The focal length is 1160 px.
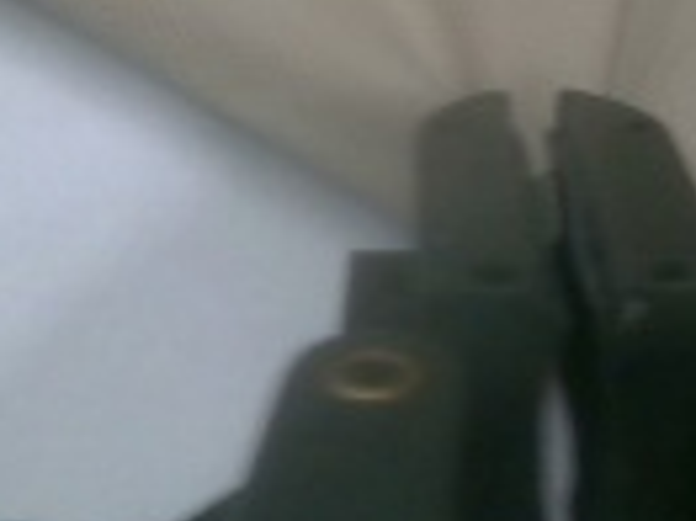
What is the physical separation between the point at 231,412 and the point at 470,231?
0.027 meters

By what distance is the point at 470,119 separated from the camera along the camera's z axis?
0.098 meters

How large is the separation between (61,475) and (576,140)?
55mm

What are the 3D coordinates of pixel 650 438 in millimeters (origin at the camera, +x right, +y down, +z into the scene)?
(20, 11, 76)

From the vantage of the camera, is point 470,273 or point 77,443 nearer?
point 470,273

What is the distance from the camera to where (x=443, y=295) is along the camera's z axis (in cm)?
7.8

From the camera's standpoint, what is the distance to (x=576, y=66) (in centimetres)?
10.5

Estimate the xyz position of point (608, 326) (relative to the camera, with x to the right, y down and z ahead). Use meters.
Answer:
(0.017, 0.004, 0.076)

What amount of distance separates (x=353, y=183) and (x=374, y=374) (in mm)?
32

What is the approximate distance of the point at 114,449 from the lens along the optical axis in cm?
11.0

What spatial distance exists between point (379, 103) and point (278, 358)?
0.023m

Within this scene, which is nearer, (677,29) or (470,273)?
(470,273)

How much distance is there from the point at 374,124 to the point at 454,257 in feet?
0.076

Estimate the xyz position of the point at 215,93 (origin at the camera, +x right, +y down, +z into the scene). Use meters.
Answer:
(-0.011, -0.015, 0.100)

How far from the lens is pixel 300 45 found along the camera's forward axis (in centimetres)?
10.1

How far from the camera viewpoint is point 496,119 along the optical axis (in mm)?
97

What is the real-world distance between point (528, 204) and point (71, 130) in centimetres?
3.9

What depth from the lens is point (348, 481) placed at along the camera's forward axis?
6.3cm

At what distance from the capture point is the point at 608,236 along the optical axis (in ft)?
0.269

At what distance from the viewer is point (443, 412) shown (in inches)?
2.63
